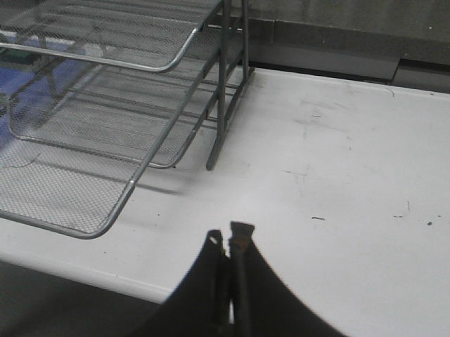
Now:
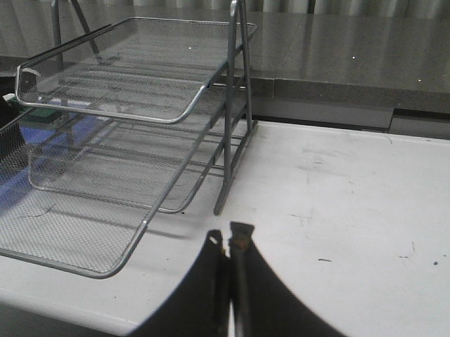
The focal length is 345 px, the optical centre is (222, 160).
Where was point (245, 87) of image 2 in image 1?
[242, 29]
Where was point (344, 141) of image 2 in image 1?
[344, 93]
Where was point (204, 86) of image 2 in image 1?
[196, 29]
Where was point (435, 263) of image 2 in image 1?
[429, 223]
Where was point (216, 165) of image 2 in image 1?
[209, 117]
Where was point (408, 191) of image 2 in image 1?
[407, 148]
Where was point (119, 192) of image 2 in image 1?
[106, 143]
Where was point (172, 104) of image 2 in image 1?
[161, 49]
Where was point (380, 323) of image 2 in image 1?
[370, 282]
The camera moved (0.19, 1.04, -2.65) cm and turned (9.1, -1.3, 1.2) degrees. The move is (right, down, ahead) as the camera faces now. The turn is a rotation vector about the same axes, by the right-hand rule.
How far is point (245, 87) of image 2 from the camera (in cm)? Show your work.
Same point in image 1: (242, 29)
Lens distortion: small
Corrected for the turn = (242, 29) rotated by (-9.1, 1.3, -1.2) degrees = (247, 88)
Parallax in x = 247 − 245 = 2 px, too small to triangulate
Depth ≈ 58.3 cm
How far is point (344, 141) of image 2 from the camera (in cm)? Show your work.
Same point in image 1: (344, 93)
Lens distortion: small
Corrected for the turn = (344, 93) rotated by (-9.1, 1.3, -1.2) degrees = (350, 146)
Parallax in x = 350 − 344 = 6 px, too small to triangulate
Depth ≈ 64.9 cm
